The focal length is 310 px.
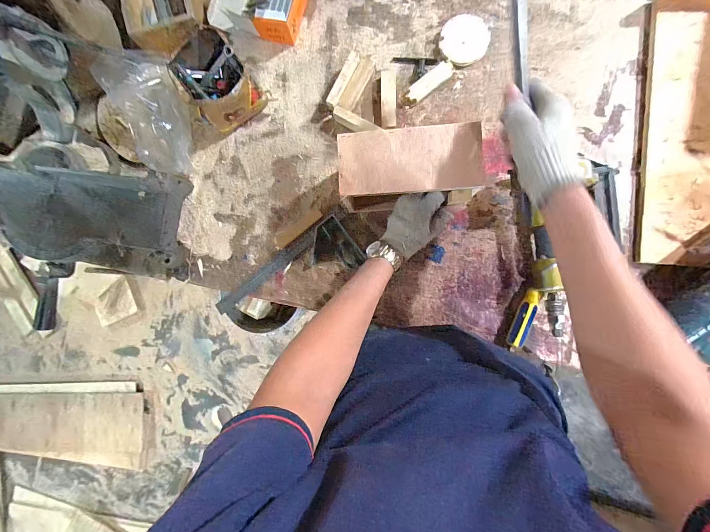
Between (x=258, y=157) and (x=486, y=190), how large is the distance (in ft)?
1.31

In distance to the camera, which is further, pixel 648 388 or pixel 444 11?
pixel 444 11

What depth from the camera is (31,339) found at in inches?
54.42

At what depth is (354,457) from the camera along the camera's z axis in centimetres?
26.0

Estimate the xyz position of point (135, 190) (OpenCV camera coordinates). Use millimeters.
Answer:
(-366, -126, 525)

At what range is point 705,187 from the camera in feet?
1.53

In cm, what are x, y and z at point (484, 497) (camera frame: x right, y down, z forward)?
(8.9, 16.0, 21.6)

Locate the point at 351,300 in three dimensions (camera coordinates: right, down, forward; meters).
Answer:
(-0.005, 0.046, 0.424)

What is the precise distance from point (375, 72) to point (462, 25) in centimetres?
15.7

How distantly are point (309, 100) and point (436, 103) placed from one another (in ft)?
0.73

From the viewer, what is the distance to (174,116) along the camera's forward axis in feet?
1.71

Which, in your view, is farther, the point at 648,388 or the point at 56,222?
the point at 56,222

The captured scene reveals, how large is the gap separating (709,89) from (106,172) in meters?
0.93

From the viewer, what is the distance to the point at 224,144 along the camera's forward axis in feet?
1.89

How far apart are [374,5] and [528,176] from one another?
0.43 m

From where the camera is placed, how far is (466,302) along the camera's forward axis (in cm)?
52.2

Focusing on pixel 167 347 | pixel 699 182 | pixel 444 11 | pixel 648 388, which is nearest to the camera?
pixel 648 388

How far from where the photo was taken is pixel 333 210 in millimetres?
543

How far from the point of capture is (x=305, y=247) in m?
0.55

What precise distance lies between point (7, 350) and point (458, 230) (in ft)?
6.65

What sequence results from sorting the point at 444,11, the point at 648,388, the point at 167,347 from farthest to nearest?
the point at 167,347
the point at 444,11
the point at 648,388

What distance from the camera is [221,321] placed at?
132.1 centimetres

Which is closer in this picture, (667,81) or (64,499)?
(667,81)
